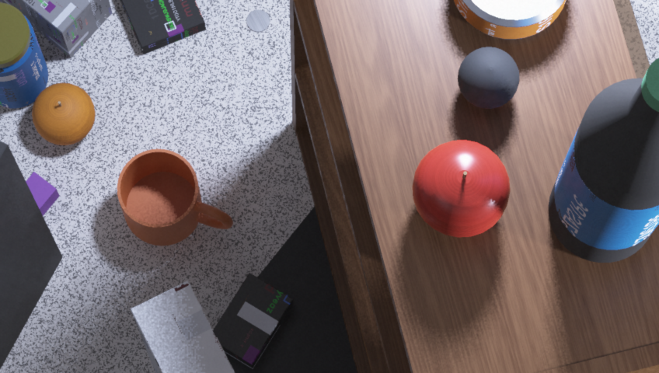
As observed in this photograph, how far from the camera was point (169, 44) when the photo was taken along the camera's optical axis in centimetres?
215.0

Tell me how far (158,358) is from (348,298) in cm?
34.4

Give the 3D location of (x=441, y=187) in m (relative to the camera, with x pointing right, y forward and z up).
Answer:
(0.076, 1.454, -0.001)

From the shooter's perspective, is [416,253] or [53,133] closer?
[416,253]

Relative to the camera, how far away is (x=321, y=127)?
6.291 ft

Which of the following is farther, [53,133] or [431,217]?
[53,133]

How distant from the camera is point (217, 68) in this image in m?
2.144

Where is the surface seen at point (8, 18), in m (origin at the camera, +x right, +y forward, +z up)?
(-0.301, 2.010, 0.158)

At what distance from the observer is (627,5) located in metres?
2.126

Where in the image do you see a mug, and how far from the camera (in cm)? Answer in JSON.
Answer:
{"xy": [164, 198], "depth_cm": 210.5}

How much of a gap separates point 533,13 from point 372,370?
1.512 feet

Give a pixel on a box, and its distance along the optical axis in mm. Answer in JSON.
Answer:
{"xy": [252, 319], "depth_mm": 2051}

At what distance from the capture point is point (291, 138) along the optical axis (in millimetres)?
2126

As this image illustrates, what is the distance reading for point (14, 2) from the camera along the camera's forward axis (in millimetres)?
2115

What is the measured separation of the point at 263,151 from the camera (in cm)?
212.2

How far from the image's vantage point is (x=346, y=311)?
6.779ft

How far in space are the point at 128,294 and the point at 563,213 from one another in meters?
0.728

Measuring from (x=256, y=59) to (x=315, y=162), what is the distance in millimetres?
127

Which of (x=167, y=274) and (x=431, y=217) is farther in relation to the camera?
(x=167, y=274)
